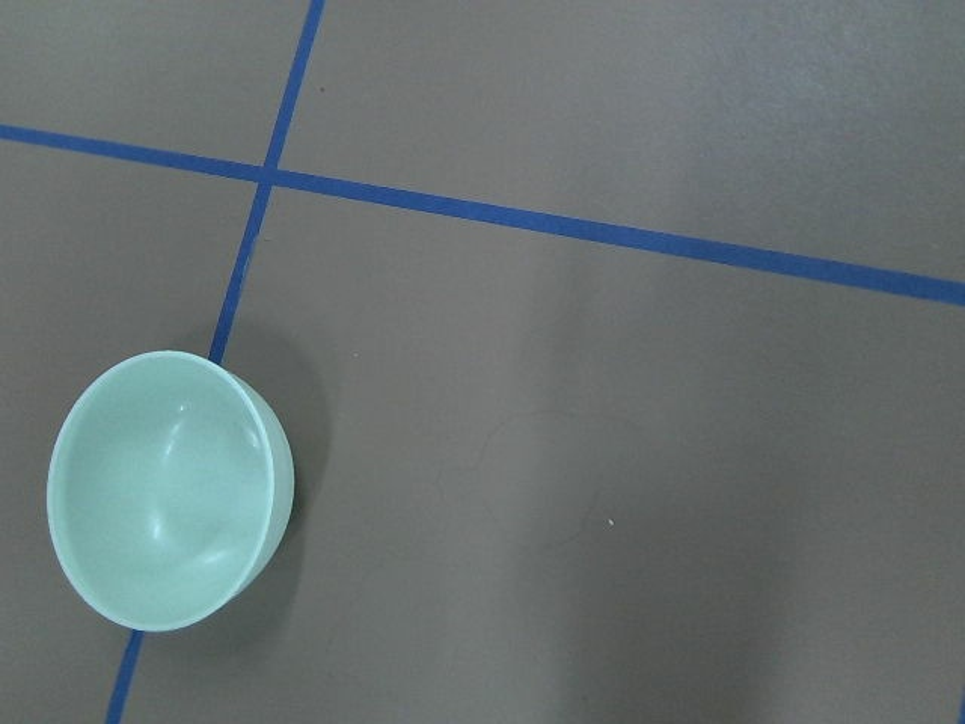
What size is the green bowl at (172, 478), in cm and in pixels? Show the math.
Actual span ≈ 13.7 cm
Edge pixels: (71, 583), (258, 395)
Span in pixels = √((258 − 71)² + (583 − 395)²) = 265 px
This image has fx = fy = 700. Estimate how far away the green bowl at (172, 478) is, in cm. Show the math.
Distance from the camera = focal length × actual span / span in pixels = 700 × 13.7 / 265 = 36.2 cm
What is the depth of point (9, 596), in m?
0.432
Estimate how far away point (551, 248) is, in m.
0.361
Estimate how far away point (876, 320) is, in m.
0.315
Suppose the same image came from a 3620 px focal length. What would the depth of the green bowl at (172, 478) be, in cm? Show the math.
Distance from the camera = focal length × actual span / span in pixels = 3620 × 13.7 / 265 = 187.1 cm
